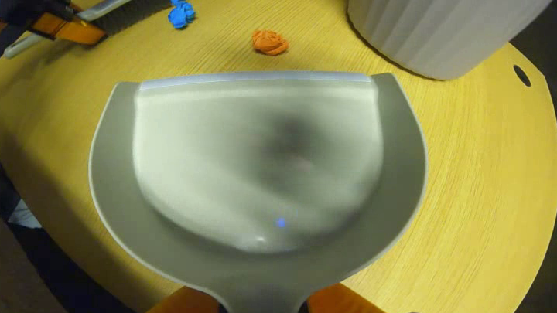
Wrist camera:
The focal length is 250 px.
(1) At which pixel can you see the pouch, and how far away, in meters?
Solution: The camera can't see the pouch from here.
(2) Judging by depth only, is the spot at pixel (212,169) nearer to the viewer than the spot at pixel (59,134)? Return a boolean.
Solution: true
